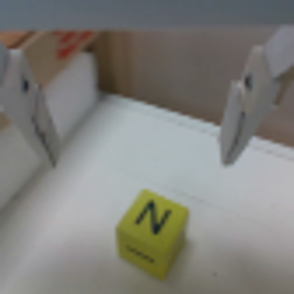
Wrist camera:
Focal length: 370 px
[INFO] the yellow block near (152,232) real width: 35 millimeters
